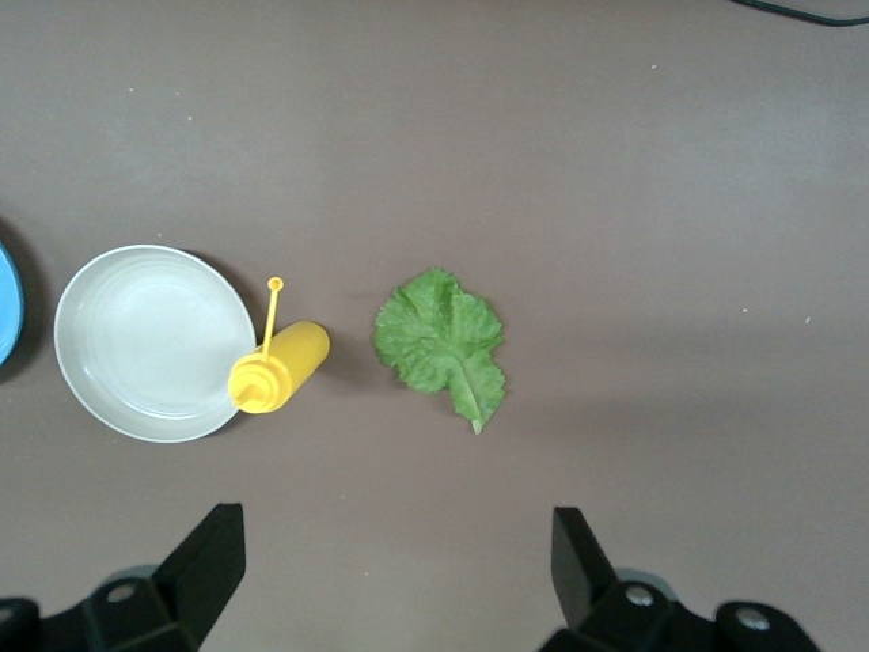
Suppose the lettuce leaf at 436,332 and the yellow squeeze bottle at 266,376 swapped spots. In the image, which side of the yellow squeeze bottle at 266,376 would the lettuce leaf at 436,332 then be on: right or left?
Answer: left
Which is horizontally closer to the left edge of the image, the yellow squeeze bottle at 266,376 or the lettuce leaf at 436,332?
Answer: the yellow squeeze bottle
